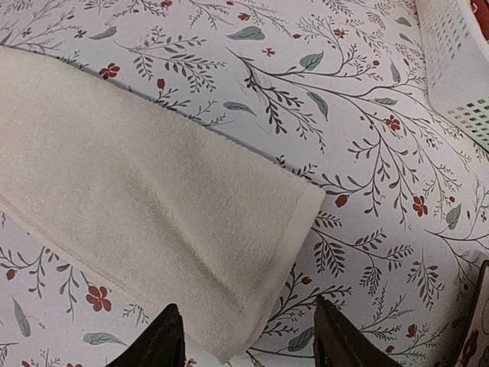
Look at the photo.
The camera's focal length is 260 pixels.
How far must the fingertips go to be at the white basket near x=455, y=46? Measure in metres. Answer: 0.252
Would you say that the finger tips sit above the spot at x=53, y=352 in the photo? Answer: yes
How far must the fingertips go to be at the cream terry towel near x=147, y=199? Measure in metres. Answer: 0.099
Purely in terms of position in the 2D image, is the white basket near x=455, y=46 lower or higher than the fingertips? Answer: higher
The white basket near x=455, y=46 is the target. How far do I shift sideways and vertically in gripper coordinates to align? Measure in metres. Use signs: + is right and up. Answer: [0.179, 0.128]
